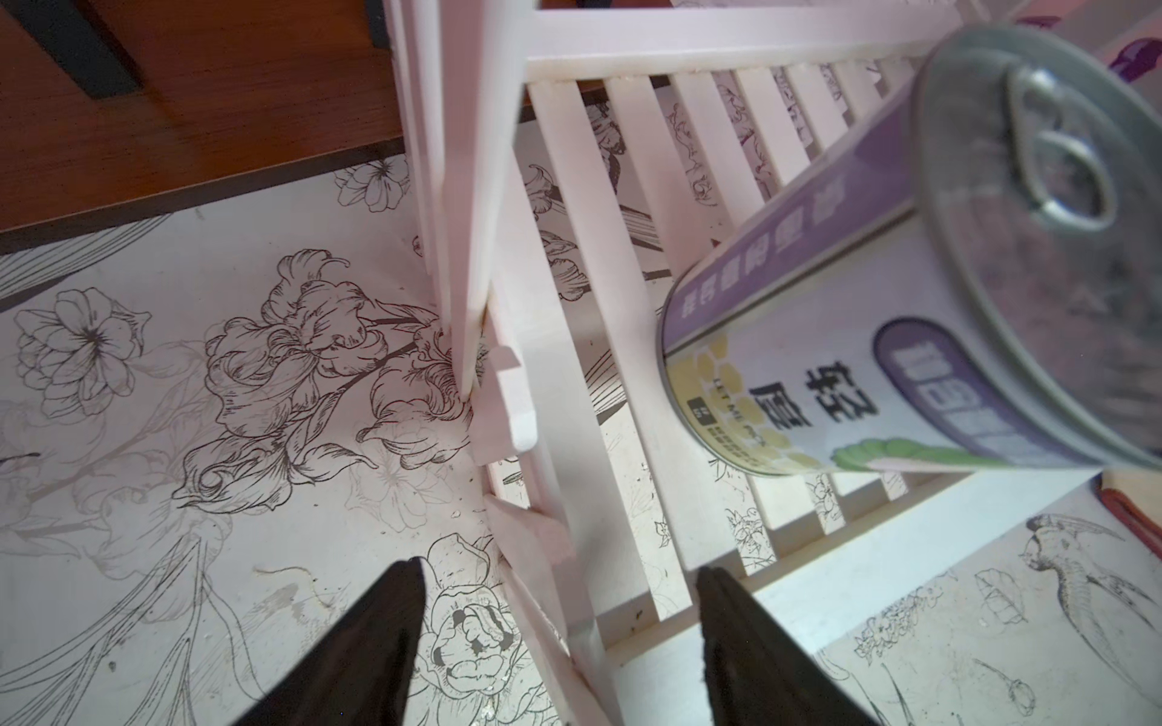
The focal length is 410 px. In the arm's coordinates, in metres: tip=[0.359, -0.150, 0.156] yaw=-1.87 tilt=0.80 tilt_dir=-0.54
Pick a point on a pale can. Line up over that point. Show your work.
Pale can: pixel (880, 314)
Going straight down, the gripper lands at: (501, 529)
Gap right in the picture ~ 0.039 m
Gap up in the picture ~ 0.046 m
Picture right, in the arm's axes = (cos(yaw), sin(yaw)) = (cos(-1.87), sin(-1.87)) = (-0.295, -0.956)
Picture up, in the arm's axes = (-sin(yaw), cos(yaw)) = (0.956, -0.295)
Move = gap right * picture right + gap up * picture up = 0.039 * (-0.295, -0.956) + 0.046 * (0.956, -0.295) = (0.032, -0.051) m
New position = tip + move = (0.359, -0.150) + (0.032, -0.051) = (0.391, -0.201) m
Distance to move = sqrt(0.032**2 + (-0.051)**2) = 0.060 m
Already lined up (within 0.02 m)? 0.060 >= 0.02, so no
